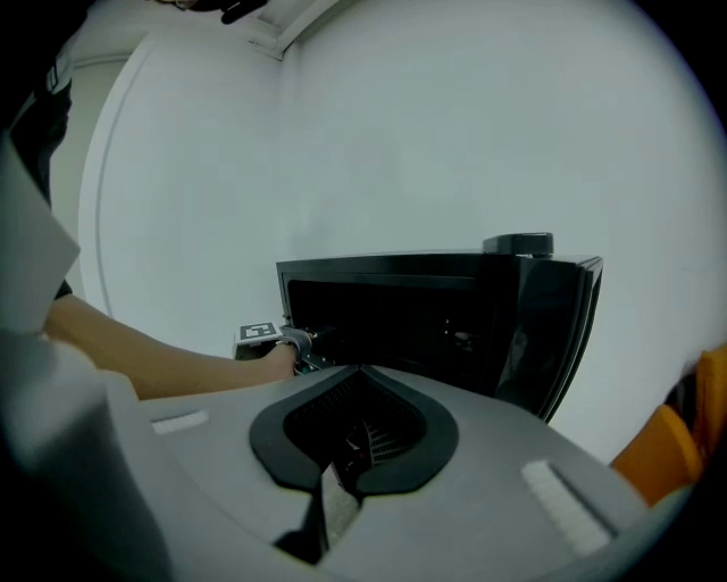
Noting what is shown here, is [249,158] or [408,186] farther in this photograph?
[249,158]

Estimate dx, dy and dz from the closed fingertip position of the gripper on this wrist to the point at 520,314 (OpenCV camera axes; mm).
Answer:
(112, -35, -15)

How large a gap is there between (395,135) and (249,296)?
0.951m

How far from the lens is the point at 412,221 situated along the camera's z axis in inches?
20.77

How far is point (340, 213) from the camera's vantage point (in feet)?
2.228

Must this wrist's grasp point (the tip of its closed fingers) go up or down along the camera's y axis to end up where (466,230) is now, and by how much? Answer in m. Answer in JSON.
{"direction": "up", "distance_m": 0.217}

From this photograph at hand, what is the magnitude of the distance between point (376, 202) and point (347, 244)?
207mm

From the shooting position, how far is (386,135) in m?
0.493

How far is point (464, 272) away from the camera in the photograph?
0.481 ft

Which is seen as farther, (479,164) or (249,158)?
(249,158)

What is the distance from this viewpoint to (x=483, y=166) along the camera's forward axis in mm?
364

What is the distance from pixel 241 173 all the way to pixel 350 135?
0.583 meters

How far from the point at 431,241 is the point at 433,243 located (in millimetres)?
10

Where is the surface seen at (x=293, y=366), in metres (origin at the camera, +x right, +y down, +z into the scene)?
(-0.096, 0.108, 0.211)

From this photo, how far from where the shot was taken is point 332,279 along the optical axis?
245mm

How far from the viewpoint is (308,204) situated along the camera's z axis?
766 millimetres

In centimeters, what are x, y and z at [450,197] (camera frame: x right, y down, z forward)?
(25.4, -26.5, 44.3)

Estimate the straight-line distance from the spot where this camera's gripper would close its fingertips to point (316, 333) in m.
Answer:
0.196

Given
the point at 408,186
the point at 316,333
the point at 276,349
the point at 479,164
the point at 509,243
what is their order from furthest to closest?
the point at 408,186 > the point at 479,164 > the point at 316,333 > the point at 276,349 > the point at 509,243

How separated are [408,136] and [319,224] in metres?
0.508

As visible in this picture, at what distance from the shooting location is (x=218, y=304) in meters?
0.665

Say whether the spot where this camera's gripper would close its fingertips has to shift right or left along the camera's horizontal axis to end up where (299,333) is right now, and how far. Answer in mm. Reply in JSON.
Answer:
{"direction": "left", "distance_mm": 93}

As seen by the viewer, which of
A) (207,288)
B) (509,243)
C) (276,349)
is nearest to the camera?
(509,243)

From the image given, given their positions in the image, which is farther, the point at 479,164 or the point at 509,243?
the point at 479,164

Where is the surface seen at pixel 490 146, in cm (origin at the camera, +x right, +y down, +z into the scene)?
(35.1, -39.4, 33.3)

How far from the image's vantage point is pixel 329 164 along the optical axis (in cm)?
65.1

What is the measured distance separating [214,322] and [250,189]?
68.7cm
